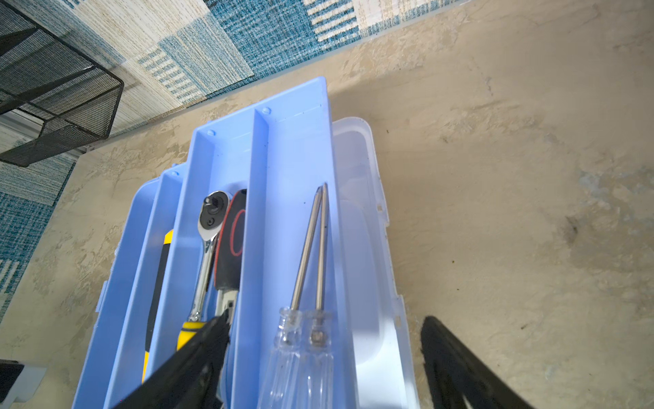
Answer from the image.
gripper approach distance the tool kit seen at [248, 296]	4 cm
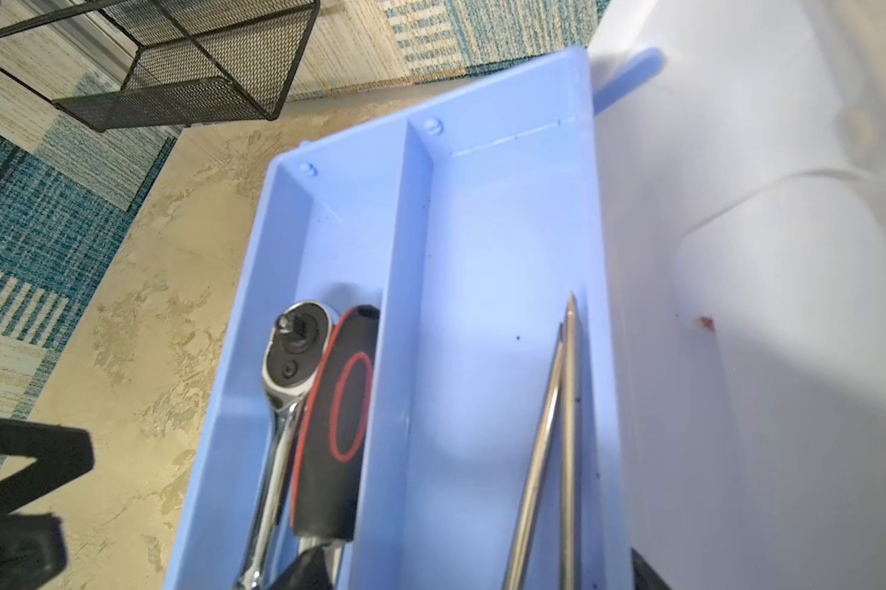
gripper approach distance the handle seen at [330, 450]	3 cm
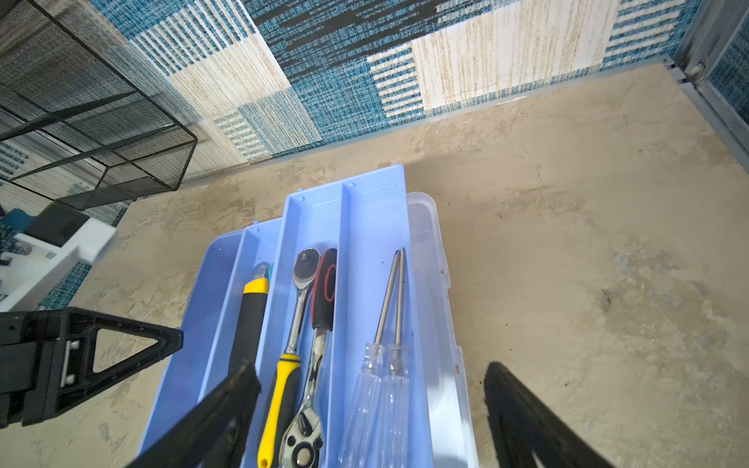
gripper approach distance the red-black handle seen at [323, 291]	10 cm
